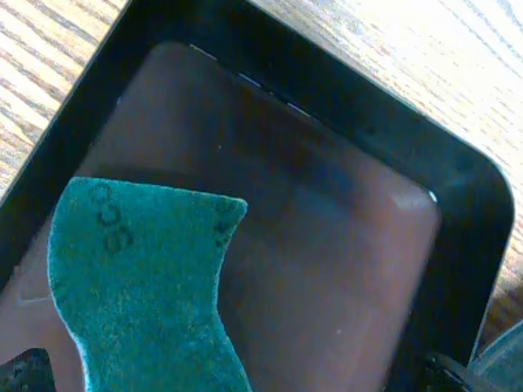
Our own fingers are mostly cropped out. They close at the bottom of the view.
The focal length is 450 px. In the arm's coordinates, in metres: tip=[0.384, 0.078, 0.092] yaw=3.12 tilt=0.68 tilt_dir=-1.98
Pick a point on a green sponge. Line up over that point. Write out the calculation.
Green sponge: at (153, 311)
Spot straight below the gripper: (174, 340)
Error right in the picture ≈ -0.008 m
Error up in the picture ≈ 0.011 m
Picture right, in the arm's axes = (cos(yaw), sin(yaw)) = (cos(3.12), sin(3.12)) = (-1.000, 0.022)
Picture up, in the arm's axes = (-sin(yaw), cos(yaw)) = (-0.022, -1.000)
Move = error right * picture right + error up * picture up = -0.008 * (-1.000, 0.022) + 0.011 * (-0.022, -1.000) = (0.008, -0.011) m
Target = tip + move = (0.384, 0.078) + (0.008, -0.011) = (0.392, 0.067) m
Distance to move = sqrt(0.008^2 + (-0.011)^2) = 0.014 m
Lined up before the move (within 0.02 m)? 0.014 < 0.02, so yes
